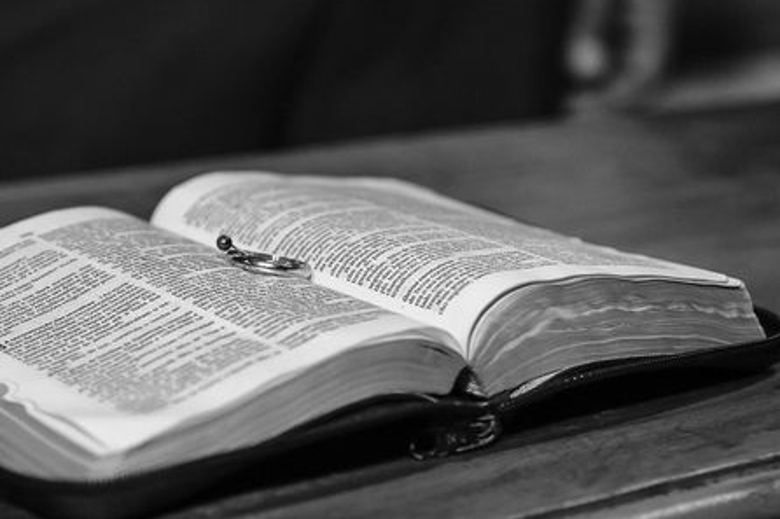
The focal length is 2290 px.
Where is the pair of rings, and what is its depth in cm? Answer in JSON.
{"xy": [263, 261], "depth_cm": 63.9}
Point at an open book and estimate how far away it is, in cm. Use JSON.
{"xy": [238, 334], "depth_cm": 58.1}
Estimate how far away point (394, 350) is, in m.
0.569
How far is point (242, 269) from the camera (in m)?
0.634
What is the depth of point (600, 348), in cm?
60.9
